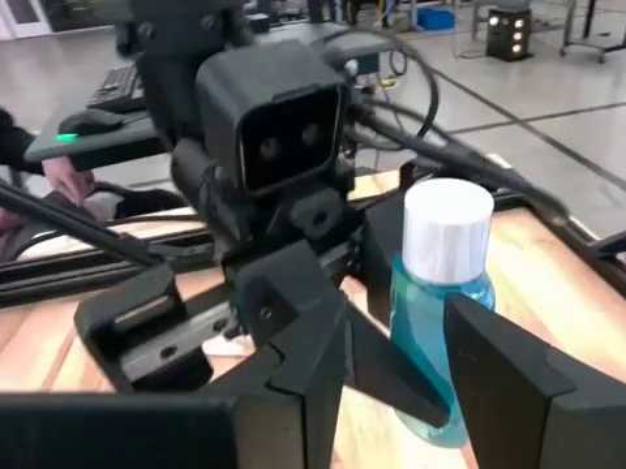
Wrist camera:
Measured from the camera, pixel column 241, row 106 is 0.141 m away.
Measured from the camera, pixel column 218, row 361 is 0.422 m away.
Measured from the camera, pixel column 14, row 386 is 0.447 m away.
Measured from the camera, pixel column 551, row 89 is 3.395 m away.
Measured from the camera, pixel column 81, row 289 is 0.560 m away.
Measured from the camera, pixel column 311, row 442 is 0.065 m away.
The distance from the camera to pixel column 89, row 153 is 0.850 m.
